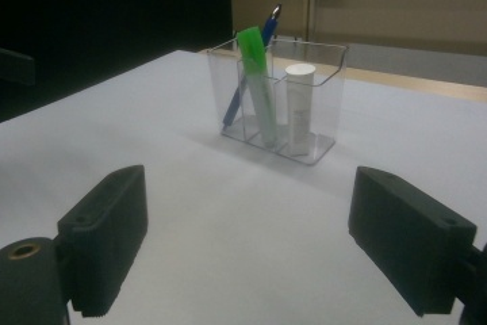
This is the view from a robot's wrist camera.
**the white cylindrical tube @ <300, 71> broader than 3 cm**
No

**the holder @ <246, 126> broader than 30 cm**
No

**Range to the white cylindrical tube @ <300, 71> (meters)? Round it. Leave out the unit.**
0.26

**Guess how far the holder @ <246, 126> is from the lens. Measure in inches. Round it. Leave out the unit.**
13

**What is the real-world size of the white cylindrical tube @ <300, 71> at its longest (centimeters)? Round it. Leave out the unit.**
9

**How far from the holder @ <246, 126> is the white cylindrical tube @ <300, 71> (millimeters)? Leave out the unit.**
88

